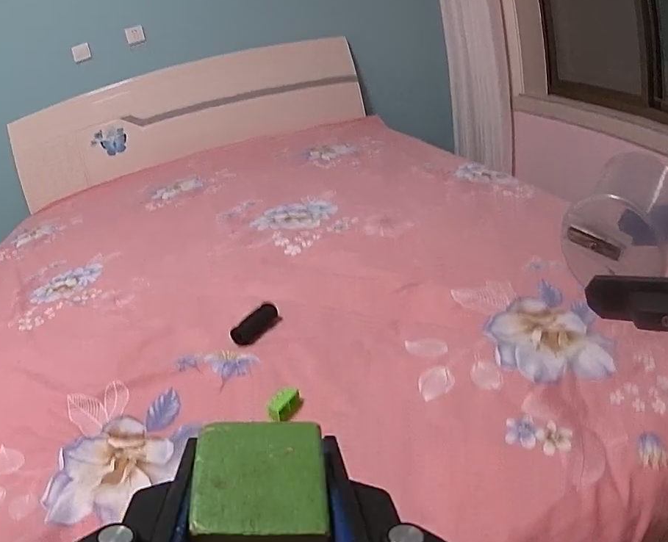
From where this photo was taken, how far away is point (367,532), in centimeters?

Approximately 7.7 centimeters

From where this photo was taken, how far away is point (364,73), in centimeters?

Approximately 223.3 centimeters

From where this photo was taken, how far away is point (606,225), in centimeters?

Approximately 14.2 centimeters

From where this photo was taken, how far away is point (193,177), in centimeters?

Approximately 170.3 centimeters

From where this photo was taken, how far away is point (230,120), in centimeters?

Approximately 208.4 centimeters

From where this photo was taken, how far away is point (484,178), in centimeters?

Approximately 125.4 centimeters

